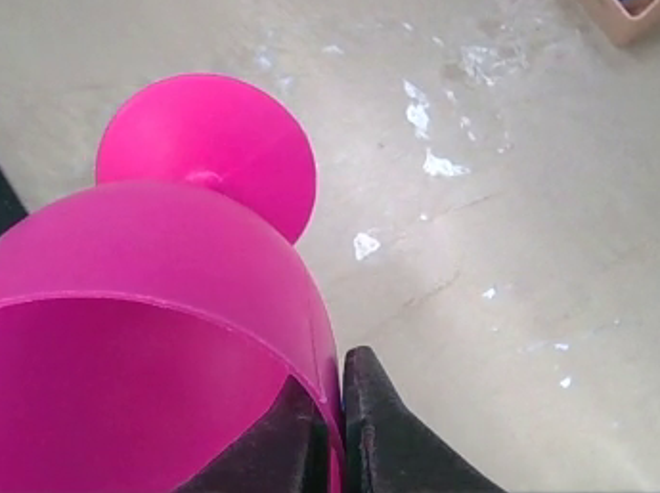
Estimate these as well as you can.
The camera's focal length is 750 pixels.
- point x=419, y=23 camera distance: 50cm
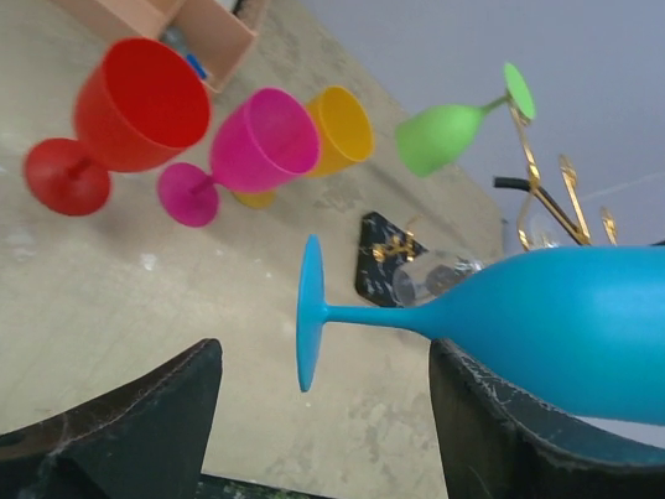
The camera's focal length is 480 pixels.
- point x=289, y=77 camera distance: 72cm
